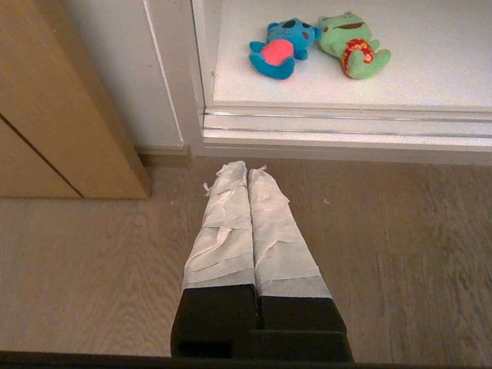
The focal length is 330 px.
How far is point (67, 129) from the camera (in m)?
0.53
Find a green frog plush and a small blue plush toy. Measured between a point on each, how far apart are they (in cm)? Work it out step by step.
Green frog plush: pixel (347, 42), depth ≈ 79.6 cm
Small blue plush toy: pixel (292, 35), depth ≈ 79.6 cm
Difference across the image ≈ 13.4 cm
Depth difference = 79.6 − 79.6 = 0.0 cm
Straight-line distance = √(difference across the image² + depth difference²) = √(13.4² + 0.0²) = 13.4 cm
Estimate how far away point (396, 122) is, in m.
0.79
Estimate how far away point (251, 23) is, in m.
0.94
